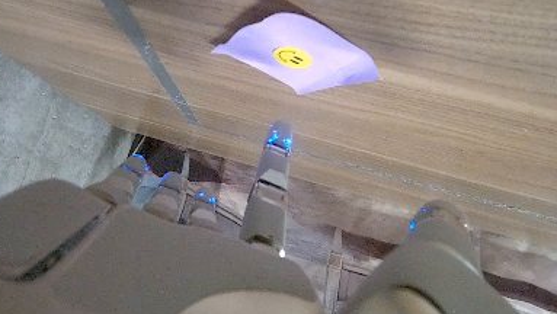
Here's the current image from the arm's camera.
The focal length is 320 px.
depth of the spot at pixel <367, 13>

0.148 meters.

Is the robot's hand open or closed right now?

The hand is open, with its index finger and thumb spread apart.

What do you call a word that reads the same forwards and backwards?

A palindrome

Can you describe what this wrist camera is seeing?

A grey robotic hand with small blue lights on its fingers reaches toward a wood-grain surface. A thin lilac piece of material with a yellow smiley face lies on the surface, and a narrow grey strip runs across the wood nearby. A rough grey area is visible at the left.

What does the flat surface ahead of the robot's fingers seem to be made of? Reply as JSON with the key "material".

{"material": "wood or wood-effect laminate"}

